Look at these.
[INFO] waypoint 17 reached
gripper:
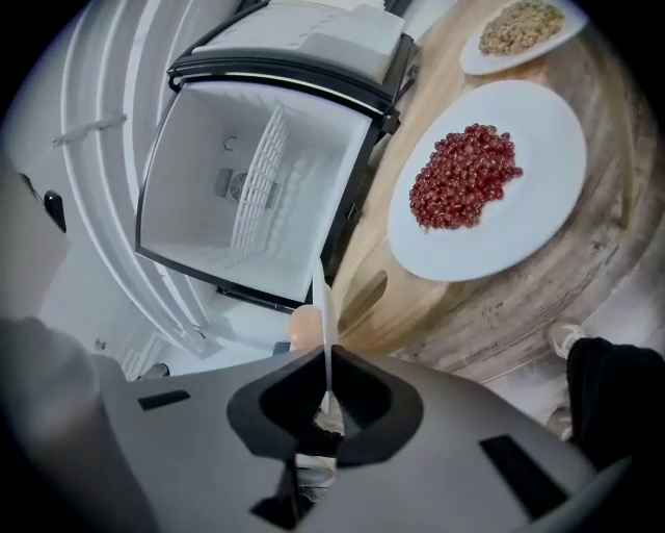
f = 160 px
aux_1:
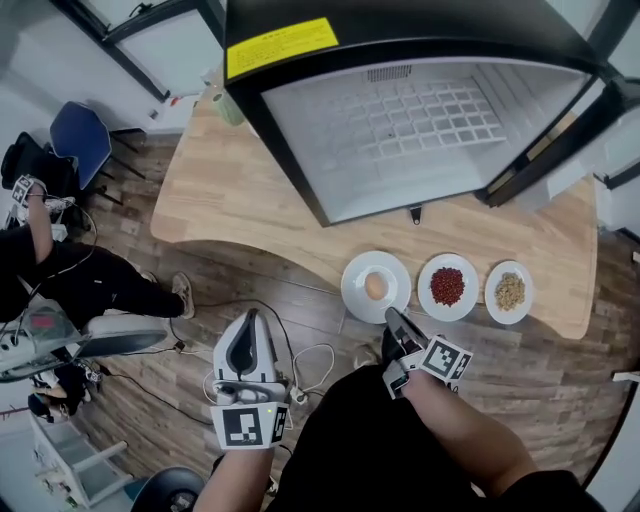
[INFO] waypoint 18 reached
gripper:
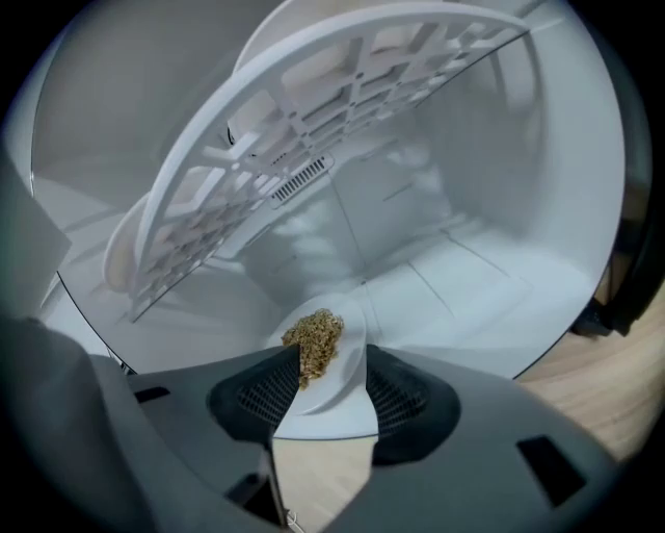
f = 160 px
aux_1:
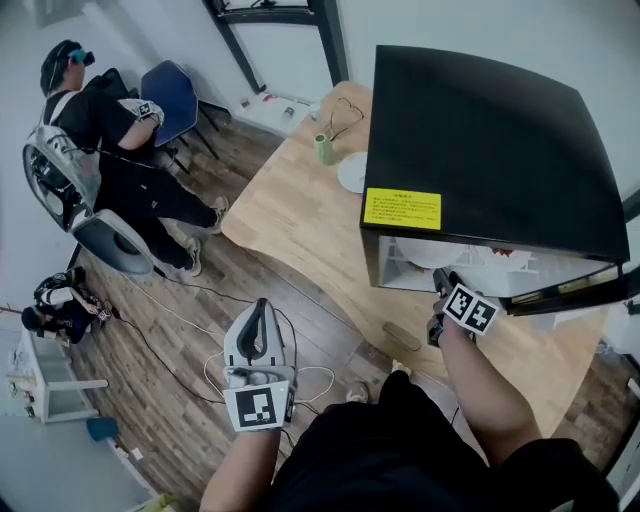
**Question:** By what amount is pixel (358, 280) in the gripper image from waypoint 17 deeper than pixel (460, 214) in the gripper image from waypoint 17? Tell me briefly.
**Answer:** Something like 13.9 cm.

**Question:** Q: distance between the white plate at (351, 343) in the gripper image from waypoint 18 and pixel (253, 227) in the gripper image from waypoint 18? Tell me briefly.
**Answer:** approx 20.6 cm

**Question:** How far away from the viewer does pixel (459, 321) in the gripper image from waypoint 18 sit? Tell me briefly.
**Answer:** I'd estimate 10.1 cm.

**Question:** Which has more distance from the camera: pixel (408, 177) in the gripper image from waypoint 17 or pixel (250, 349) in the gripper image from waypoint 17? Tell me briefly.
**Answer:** Pixel (250, 349) in the gripper image from waypoint 17 is further away.

